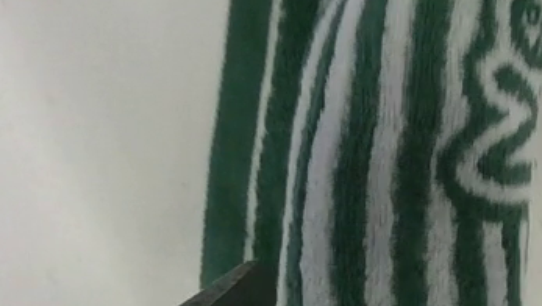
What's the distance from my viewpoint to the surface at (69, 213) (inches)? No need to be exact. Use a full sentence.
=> Measured from the camera, the surface at (69, 213) is 11 in away.
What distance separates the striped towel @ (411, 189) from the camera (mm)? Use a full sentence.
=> The estimated depth of the striped towel @ (411, 189) from the camera is 203 mm.
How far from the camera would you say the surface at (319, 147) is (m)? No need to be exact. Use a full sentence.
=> The range from the camera to the surface at (319, 147) is 0.21 m.
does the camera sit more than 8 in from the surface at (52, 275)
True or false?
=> true
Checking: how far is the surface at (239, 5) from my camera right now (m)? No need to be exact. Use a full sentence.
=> The camera is separated from the surface at (239, 5) by 0.26 m.
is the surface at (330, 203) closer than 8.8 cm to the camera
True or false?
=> false
